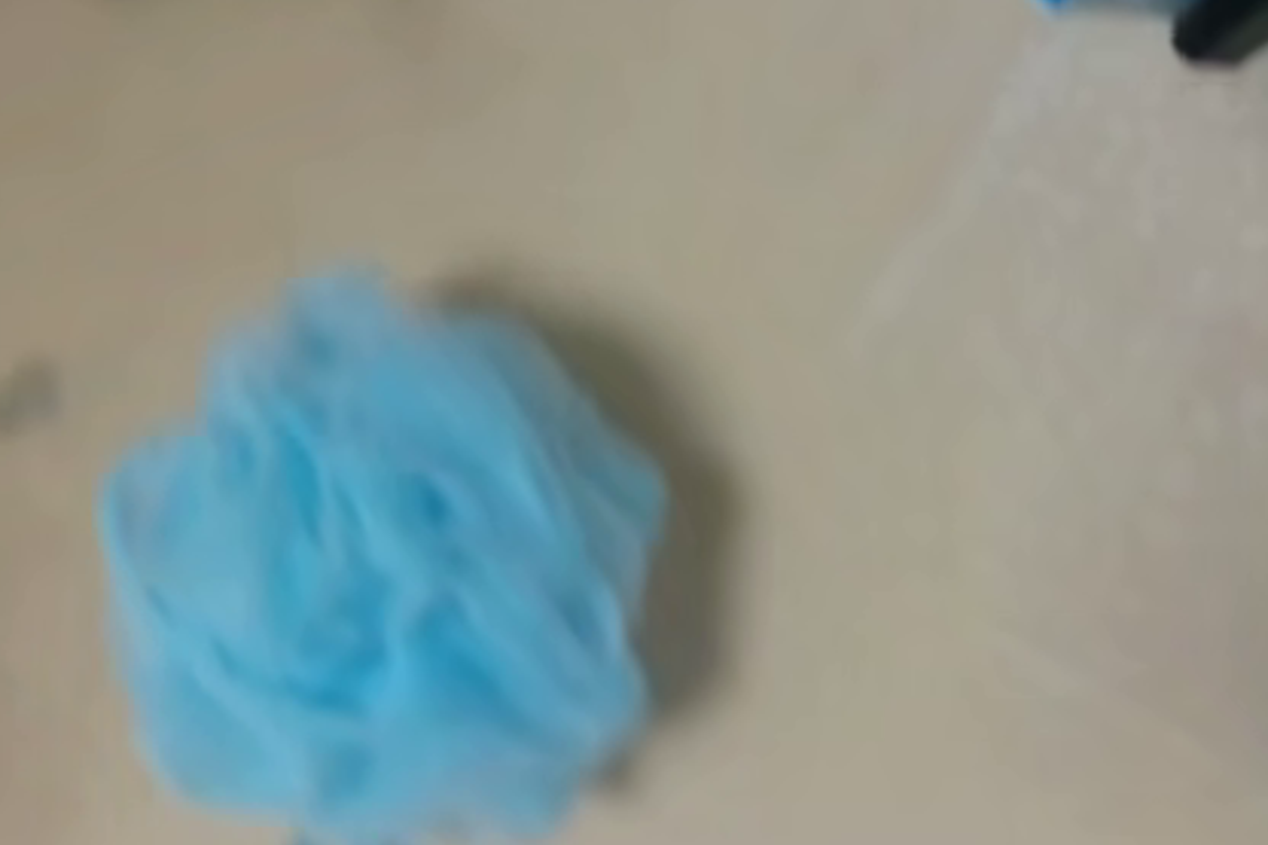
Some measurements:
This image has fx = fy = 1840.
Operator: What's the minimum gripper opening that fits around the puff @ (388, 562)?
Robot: 13.2 centimeters
